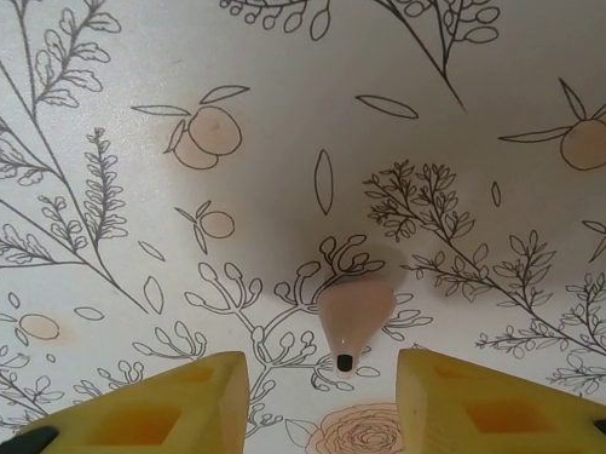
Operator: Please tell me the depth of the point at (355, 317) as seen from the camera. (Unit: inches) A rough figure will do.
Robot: 4
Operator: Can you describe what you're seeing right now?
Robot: A small pale pink, teardrop-shaped object with a black tip lies on a white surface printed with plants, just beyond my two yellow gripper fingers.
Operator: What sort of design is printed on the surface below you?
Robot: Line-drawn branches, leaves, fruit and flowers
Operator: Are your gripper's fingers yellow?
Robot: Yes, both of my gripper's fingers are yellow.
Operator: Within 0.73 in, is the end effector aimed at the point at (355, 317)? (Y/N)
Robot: Y
